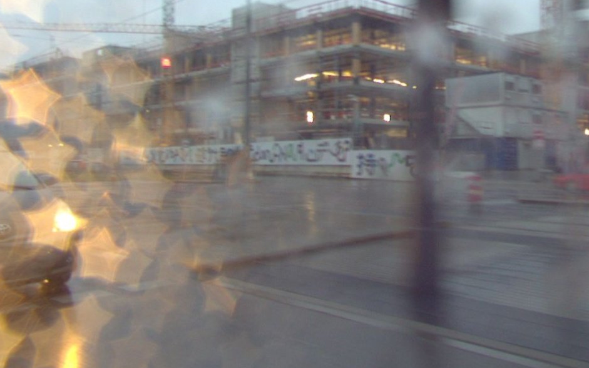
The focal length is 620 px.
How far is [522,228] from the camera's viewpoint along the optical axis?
35.3 ft

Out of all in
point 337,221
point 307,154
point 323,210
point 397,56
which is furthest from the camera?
point 397,56

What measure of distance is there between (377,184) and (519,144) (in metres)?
17.1

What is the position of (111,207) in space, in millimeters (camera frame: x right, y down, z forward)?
(-8497, 1037, 30927)

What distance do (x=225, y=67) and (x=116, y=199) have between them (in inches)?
2007

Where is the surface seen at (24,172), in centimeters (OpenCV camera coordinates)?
(-289, -14, 718)

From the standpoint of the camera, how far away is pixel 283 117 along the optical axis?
76528mm

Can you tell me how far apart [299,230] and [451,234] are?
2431 millimetres

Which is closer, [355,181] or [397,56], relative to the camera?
[355,181]

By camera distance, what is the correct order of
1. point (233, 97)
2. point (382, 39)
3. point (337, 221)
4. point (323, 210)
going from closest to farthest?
point (337, 221) → point (323, 210) → point (382, 39) → point (233, 97)

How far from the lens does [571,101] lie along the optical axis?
7.78 meters

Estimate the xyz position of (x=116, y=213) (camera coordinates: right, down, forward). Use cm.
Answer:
(-831, 132, 3094)

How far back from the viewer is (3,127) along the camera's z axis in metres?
31.9

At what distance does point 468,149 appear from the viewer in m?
54.7

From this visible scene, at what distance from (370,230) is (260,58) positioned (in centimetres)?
6624

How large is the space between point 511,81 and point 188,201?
94.9 ft

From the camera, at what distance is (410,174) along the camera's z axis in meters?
41.9

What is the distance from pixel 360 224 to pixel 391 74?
67.8 m

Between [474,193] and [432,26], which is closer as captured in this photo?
[474,193]

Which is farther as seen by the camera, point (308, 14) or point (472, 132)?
point (308, 14)

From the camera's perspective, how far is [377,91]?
6363 centimetres

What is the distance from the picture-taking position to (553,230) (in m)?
10.4

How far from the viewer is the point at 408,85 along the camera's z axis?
66.7 meters
